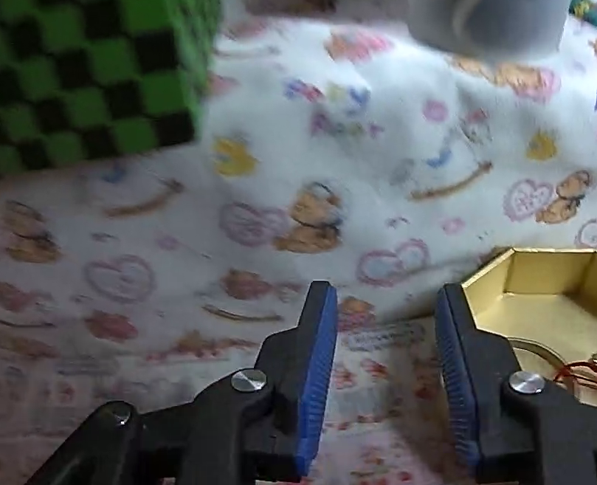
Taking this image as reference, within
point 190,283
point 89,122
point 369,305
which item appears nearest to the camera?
point 89,122

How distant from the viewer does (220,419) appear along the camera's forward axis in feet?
0.246

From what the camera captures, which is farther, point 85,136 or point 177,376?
point 177,376

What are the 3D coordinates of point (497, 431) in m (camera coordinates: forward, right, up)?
(0.066, 0.031, -0.033)

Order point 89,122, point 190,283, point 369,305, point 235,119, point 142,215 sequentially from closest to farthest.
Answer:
point 89,122 → point 235,119 → point 142,215 → point 190,283 → point 369,305

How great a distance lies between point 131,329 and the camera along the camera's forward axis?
233 mm

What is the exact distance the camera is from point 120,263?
0.201m

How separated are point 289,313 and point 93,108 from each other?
0.146 m

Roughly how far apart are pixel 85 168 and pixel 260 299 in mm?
105

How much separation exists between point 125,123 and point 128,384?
16.0cm

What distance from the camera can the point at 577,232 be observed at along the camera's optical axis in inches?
8.82

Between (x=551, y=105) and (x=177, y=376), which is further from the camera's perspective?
(x=177, y=376)

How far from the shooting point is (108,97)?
0.123m

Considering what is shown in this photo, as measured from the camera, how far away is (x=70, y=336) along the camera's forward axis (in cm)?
23.5

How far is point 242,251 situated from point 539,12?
0.167 meters

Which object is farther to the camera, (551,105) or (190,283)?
(190,283)

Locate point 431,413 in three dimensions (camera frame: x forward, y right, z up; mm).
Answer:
(208, 62, -87)

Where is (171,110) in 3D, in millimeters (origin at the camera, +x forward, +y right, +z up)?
(129, -39, 38)

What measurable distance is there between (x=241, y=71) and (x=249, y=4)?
8.3 cm

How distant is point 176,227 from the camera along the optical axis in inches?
7.44

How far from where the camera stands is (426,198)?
7.58 inches

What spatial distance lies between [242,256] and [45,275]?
0.103m

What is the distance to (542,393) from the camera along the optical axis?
0.068 metres
